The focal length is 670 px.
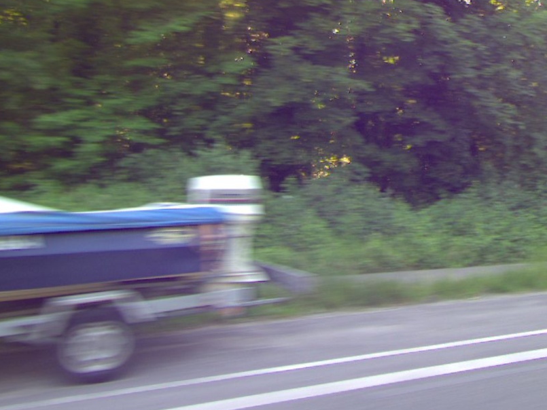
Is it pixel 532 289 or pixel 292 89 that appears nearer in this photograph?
pixel 532 289

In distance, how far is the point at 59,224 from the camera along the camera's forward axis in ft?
18.0

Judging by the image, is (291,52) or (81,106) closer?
(291,52)

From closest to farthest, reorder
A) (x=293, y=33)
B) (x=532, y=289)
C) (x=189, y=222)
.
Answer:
(x=189, y=222) < (x=532, y=289) < (x=293, y=33)

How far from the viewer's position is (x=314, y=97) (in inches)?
729

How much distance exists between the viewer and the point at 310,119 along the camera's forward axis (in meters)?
16.2

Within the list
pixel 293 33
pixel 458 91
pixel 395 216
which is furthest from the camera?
pixel 458 91

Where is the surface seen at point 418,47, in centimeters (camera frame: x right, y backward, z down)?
(391, -1743, -406)

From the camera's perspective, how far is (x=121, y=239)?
572 centimetres

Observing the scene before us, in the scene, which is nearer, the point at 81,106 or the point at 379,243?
the point at 379,243

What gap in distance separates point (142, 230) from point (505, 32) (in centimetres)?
1294

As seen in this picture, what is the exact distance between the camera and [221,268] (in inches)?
249

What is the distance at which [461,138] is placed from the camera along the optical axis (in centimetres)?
1929

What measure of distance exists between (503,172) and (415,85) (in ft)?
11.5

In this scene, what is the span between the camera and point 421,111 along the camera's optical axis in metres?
17.4

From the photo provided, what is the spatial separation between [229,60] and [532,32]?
7481 millimetres

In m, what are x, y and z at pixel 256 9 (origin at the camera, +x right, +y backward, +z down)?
(-0.37, -16.03, -4.51)

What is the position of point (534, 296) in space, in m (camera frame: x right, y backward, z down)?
(3.49, -8.61, 1.19)

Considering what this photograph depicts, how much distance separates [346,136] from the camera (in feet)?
56.5

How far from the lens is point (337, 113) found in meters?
15.9

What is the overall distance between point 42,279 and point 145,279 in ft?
2.74

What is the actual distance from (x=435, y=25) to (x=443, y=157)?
4504 mm

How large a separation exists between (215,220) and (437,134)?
12646mm
